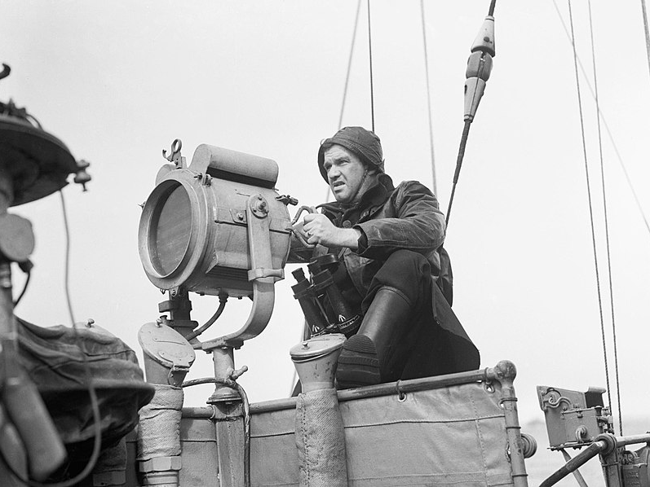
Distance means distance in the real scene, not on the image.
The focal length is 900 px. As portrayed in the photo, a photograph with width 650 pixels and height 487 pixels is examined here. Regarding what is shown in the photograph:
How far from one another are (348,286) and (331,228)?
34cm

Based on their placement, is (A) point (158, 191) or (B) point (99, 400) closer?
(B) point (99, 400)

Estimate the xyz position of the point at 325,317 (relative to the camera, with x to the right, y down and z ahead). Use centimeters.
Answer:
(0, 24, 297)

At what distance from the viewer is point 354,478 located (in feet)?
7.84

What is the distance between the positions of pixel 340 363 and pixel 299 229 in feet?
1.77

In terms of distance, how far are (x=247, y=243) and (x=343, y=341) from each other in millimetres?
434

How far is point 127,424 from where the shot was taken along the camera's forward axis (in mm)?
1771

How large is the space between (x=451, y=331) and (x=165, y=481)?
94 centimetres

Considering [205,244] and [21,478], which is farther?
[205,244]

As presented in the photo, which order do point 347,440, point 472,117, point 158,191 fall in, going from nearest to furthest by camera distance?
point 347,440
point 158,191
point 472,117

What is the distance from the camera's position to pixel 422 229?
2774mm

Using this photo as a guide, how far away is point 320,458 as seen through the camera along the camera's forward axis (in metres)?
2.36

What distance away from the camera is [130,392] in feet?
5.49

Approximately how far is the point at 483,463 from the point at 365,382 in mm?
423

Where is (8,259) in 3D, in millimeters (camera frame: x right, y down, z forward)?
(-465, 23, 1325)

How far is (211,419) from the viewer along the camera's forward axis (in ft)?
8.54

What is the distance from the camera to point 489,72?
4.18 metres

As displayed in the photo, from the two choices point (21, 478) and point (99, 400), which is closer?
point (21, 478)

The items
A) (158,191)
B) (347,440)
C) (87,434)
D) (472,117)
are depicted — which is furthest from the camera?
(472,117)

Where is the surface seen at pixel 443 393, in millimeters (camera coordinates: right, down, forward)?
(293, 373, 2236)

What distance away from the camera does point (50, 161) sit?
1458mm

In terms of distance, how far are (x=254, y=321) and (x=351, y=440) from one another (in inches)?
18.6

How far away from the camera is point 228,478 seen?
2584 millimetres
